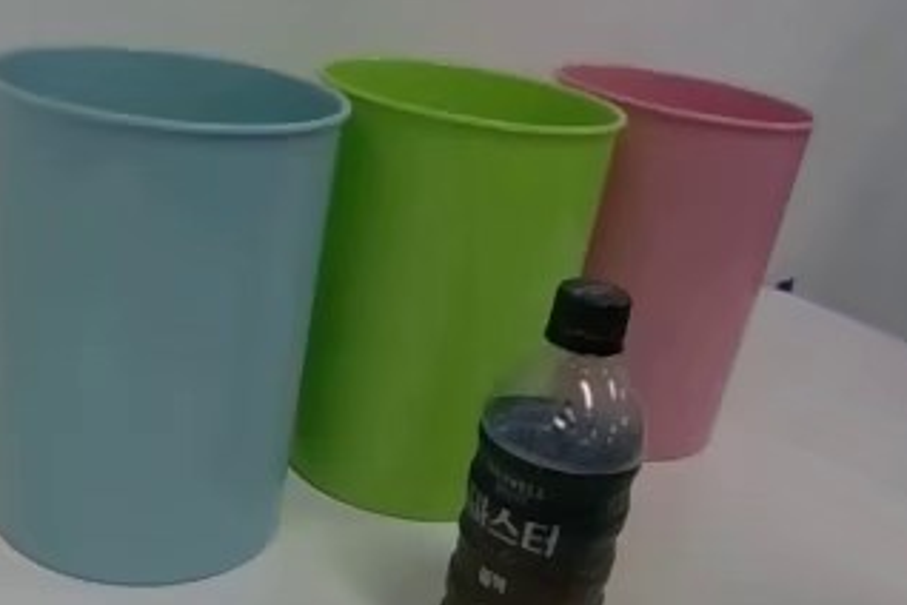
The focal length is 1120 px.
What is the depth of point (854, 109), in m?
1.028
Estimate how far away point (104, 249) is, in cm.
42.8
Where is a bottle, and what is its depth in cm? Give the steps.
Location: (554, 475)
Edge pixels: (472, 471), (627, 510)
Span in pixels = √((627 − 472)² + (510 − 471)²) = 160 px
Actual span ≈ 5.9 cm
Distance from the camera = focal length × actual span / span in pixels = 1120 × 5.9 / 160 = 41.3 cm
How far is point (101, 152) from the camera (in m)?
0.408
